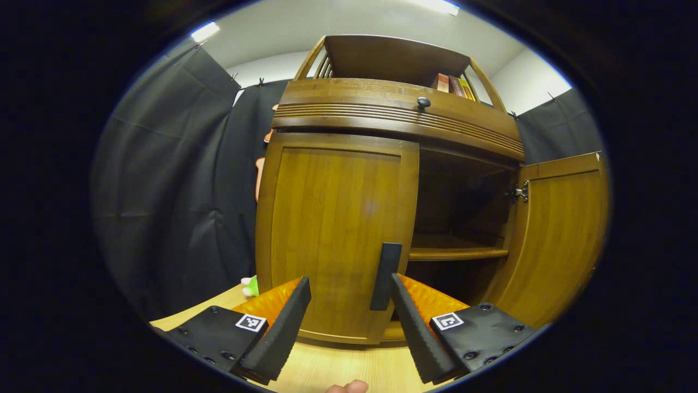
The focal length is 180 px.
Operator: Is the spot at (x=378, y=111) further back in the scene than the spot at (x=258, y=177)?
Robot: Nope.
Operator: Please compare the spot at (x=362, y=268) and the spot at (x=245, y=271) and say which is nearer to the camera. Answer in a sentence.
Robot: Weighing the spot at (x=362, y=268) against the spot at (x=245, y=271) for camera distance, the nearer is the spot at (x=362, y=268).
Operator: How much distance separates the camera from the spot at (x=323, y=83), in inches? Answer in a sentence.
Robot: The photo places the spot at (x=323, y=83) at a depth of 11.6 inches.
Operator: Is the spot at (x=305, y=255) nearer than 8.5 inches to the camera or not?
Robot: Nope.
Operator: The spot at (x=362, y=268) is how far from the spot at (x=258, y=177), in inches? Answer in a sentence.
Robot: The 3D distance between the spot at (x=258, y=177) and the spot at (x=362, y=268) comes to 29.4 inches.
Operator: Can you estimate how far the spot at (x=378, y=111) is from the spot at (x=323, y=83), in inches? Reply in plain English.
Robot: Straight-line distance, the spot at (x=323, y=83) to the spot at (x=378, y=111): 5.8 inches.
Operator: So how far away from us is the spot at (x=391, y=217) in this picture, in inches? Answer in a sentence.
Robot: From the viewpoint of this photo, the spot at (x=391, y=217) is 11.3 inches away.
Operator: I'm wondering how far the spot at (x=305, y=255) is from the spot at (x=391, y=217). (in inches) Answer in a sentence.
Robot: The real-world distance between the spot at (x=391, y=217) and the spot at (x=305, y=255) is approximately 6.8 inches.
